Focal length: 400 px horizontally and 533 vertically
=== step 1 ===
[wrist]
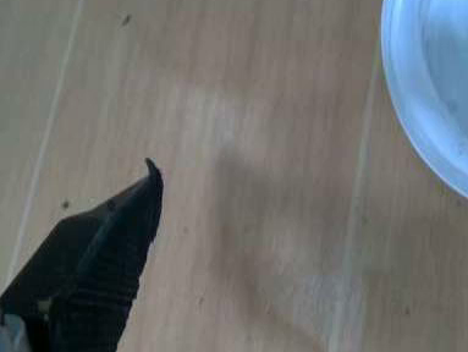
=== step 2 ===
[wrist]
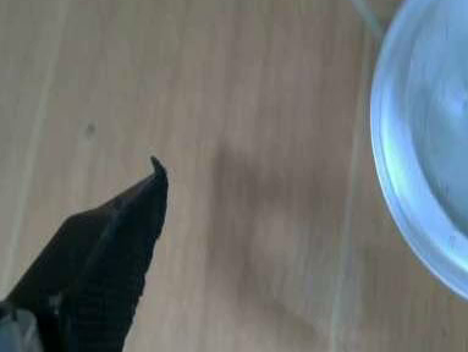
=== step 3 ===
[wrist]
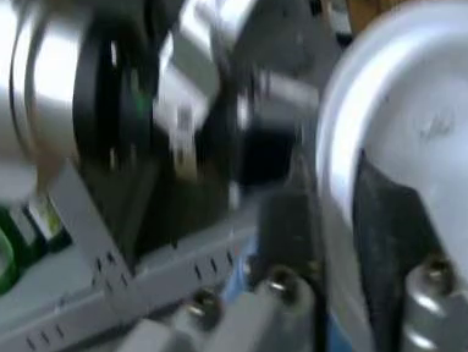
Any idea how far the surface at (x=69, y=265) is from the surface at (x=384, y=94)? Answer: Roughly 79.8 centimeters.
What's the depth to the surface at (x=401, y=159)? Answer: Roughly 14.9 centimeters.
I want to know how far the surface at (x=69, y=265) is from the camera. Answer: Roughly 82.8 centimeters.
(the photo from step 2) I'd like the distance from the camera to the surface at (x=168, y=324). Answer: Roughly 15.1 centimeters.
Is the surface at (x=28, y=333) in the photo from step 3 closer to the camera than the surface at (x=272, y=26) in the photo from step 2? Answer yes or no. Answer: No.
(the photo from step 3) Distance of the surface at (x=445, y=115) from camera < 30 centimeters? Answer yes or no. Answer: Yes.
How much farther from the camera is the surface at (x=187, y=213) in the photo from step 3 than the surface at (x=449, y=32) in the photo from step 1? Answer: 61.3 centimeters.
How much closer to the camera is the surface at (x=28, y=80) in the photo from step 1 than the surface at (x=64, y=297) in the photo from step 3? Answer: 57.0 centimeters.
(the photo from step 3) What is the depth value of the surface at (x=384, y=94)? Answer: Roughly 14.2 centimeters.
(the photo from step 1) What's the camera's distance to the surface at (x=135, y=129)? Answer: Roughly 17.6 centimeters.
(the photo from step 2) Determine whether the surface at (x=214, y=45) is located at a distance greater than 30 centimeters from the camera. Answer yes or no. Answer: No.
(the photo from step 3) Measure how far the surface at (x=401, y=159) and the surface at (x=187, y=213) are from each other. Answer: Roughly 61.9 centimeters.
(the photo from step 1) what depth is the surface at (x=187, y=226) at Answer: Roughly 16.0 centimeters.
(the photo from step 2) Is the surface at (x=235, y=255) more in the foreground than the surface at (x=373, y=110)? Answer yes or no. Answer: No.
